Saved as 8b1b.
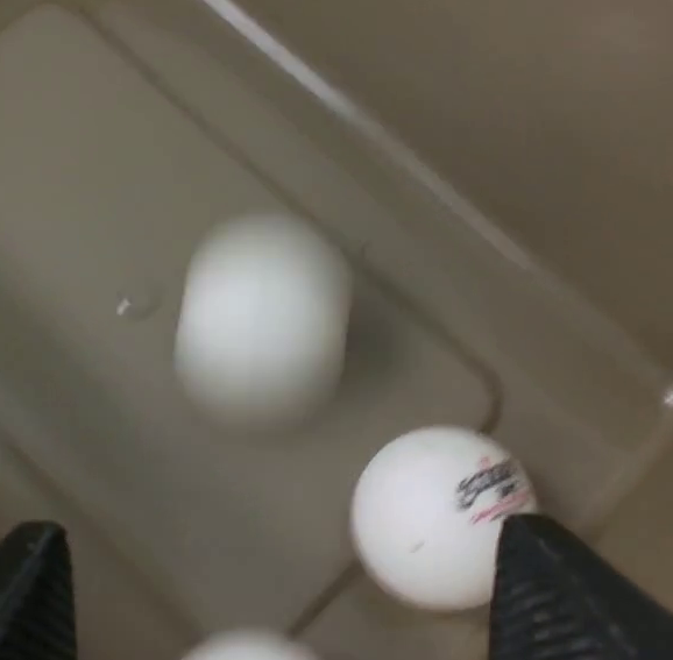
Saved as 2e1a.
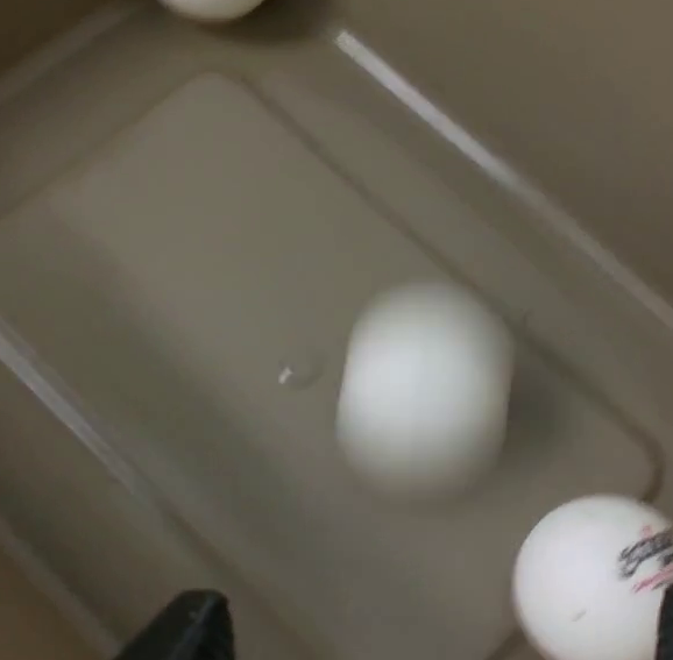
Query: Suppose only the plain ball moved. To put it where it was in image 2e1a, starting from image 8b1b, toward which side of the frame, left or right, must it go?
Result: right
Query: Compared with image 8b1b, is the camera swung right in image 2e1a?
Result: no
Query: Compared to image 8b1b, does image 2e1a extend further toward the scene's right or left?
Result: left
